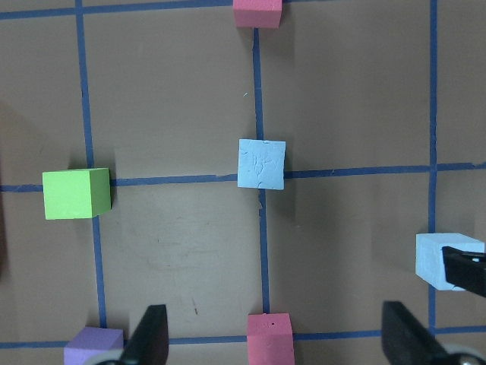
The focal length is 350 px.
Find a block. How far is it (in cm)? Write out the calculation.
Location: (74, 193)
Endpoints: (75, 169), (78, 218)
Span in the image = √((78 - 75)² + (218 - 169)²) = 49 px
Actual span ≈ 6.3 cm
Depth = focal length · actual span / span in the image = 350 · 6.3 / 49 = 45.0 cm
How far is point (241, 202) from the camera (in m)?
0.501
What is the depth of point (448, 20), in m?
0.475
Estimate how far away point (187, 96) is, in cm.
49.0
